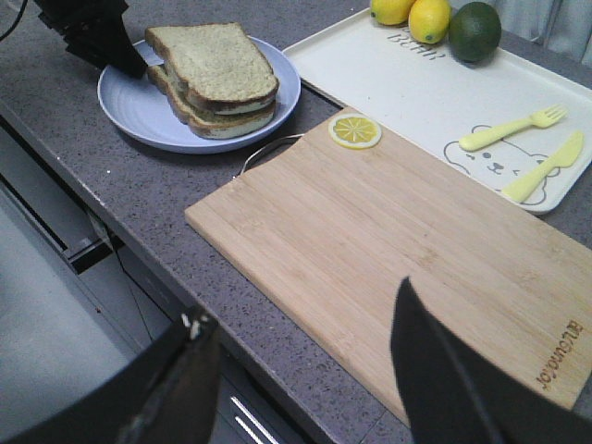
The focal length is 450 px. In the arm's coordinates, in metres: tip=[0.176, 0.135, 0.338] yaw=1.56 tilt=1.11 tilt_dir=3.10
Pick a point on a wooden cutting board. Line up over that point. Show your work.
Wooden cutting board: at (388, 240)
Spot straight below the gripper: below the picture
Gap right in the picture ≈ 0.092 m
Gap up in the picture ≈ 0.199 m
Picture right, in the arm's axes = (cos(yaw), sin(yaw)) = (cos(1.56), sin(1.56)) = (0.011, 1.000)
Picture up, in the arm's axes = (-sin(yaw), cos(yaw)) = (-1.000, 0.011)
Move = gap right · picture right + gap up · picture up = 0.092 · (0.011, 1.000) + 0.199 · (-1.000, 0.011) = (-0.198, 0.094) m
Goal = tip + move = (0.176, 0.135) + (-0.198, 0.094) = (-0.022, 0.229) m
Length of the move = √((-0.198)² + 0.094²) = 0.219 m
Lined up already (within 0.02 m)? 0.219 ≥ 0.02, so no
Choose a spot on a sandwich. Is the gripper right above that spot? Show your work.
Sandwich: at (215, 88)
Spot straight below the gripper: below the picture
Gap right in the picture ≈ -0.076 m
Gap up in the picture ≈ 0.361 m
Picture right, in the arm's axes = (cos(yaw), sin(yaw)) = (cos(1.56), sin(1.56)) = (0.011, 1.000)
Picture up, in the arm's axes = (-sin(yaw), cos(yaw)) = (-1.000, 0.011)
Move = gap right · picture right + gap up · picture up = -0.076 · (0.011, 1.000) + 0.361 · (-1.000, 0.011) = (-0.362, -0.072) m
Goal = tip + move = (0.176, 0.135) + (-0.362, -0.072) = (-0.186, 0.063) m
Length of the move = √((-0.362)² + (-0.072)²) = 0.369 m
Lined up (within 0.02 m)? 0.369 ≥ 0.02, so no
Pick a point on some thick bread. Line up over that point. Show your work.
Thick bread: at (210, 58)
Spot straight below the gripper: below the picture
Gap right in the picture ≈ -0.085 m
Gap up in the picture ≈ 0.408 m
Picture right, in the arm's axes = (cos(yaw), sin(yaw)) = (cos(1.56), sin(1.56)) = (0.011, 1.000)
Picture up, in the arm's axes = (-sin(yaw), cos(yaw)) = (-1.000, 0.011)
Move = gap right · picture right + gap up · picture up = -0.085 · (0.011, 1.000) + 0.408 · (-1.000, 0.011) = (-0.409, -0.081) m
Goal = tip + move = (0.176, 0.135) + (-0.409, -0.081) = (-0.233, 0.054) m
Length of the move = √((-0.409)² + (-0.081)²) = 0.417 m
Lined up already (within 0.02 m)? 0.417 ≥ 0.02, so no
